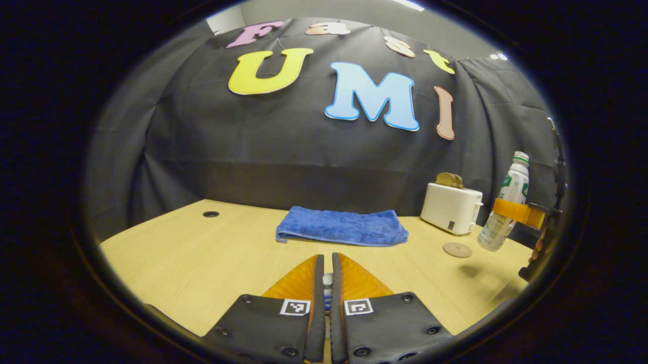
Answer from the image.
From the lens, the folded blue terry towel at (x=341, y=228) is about 0.407 metres away.
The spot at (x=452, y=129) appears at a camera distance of 0.552 metres.
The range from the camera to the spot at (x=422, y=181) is 0.582 metres.
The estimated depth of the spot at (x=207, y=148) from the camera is 0.504 metres.
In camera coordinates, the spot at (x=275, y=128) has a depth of 0.515 metres.
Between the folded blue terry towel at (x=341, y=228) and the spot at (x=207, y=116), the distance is 0.701 metres.
